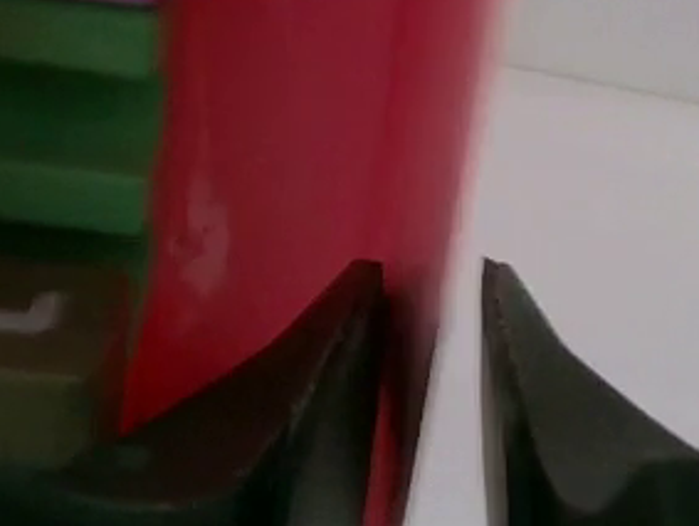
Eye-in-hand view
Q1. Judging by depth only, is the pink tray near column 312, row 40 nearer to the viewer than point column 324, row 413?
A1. No

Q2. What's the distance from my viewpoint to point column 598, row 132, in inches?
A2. Depth: 27.0in.

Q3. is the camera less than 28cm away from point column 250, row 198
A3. Yes

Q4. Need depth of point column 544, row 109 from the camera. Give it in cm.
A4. Point column 544, row 109 sits about 69.5cm away.

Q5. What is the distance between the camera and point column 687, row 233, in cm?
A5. Point column 687, row 233 sits about 64.6cm away.

